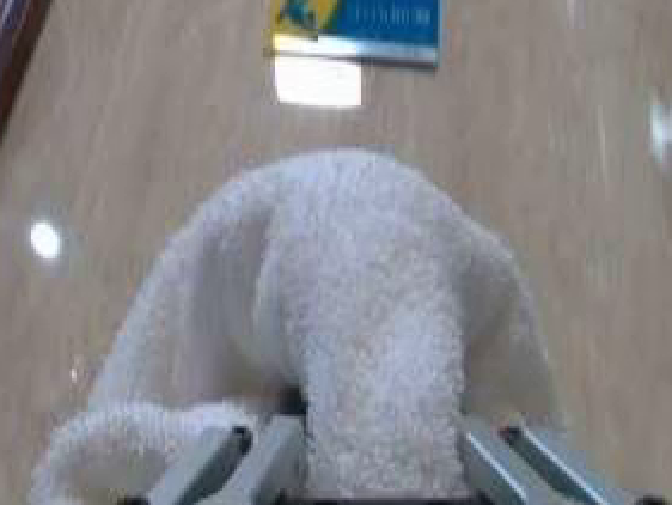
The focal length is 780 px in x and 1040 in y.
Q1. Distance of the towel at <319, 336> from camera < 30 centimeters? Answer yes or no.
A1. Yes.

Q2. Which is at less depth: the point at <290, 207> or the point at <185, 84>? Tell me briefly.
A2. That would be the point at <290, 207>.

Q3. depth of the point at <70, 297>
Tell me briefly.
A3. Looks like 46.4 centimeters.

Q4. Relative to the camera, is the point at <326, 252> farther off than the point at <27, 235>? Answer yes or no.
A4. No.

